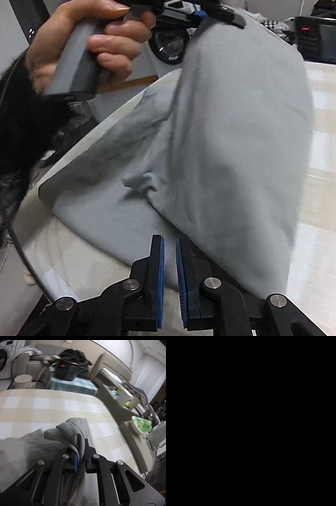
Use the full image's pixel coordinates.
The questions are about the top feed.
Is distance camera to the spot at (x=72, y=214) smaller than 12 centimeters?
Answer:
No
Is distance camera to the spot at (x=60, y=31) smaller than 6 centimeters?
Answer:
No
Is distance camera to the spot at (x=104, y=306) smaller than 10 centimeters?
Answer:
Yes
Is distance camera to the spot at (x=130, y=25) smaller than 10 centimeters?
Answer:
No
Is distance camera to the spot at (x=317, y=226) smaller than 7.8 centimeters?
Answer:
No
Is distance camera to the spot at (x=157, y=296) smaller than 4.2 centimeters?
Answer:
No
